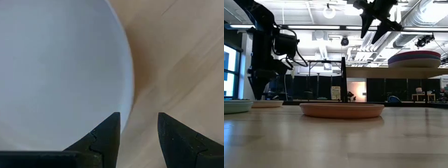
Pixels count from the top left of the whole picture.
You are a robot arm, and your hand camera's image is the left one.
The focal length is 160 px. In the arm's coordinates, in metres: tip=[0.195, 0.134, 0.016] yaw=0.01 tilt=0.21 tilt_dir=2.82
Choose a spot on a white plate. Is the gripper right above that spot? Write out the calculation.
White plate: pixel (40, 70)
Where the gripper would land: (145, 105)
Gap right in the picture ≈ -0.093 m
Gap up in the picture ≈ 0.028 m
Picture right, in the arm's axes = (cos(yaw), sin(yaw)) = (cos(0.01), sin(0.01)) = (1.000, 0.010)
Picture up, in the arm's axes = (-sin(yaw), cos(yaw)) = (-0.010, 1.000)
Move = gap right × picture right + gap up × picture up = -0.093 × (1.000, 0.010) + 0.028 × (-0.010, 1.000) = (-0.093, 0.027) m
New position = tip + move = (0.195, 0.134) + (-0.093, 0.027) = (0.102, 0.161) m
Length of the move = √((-0.093)² + 0.027²) = 0.097 m
Lined up (within 0.02 m)? 0.097 ≥ 0.02, so no
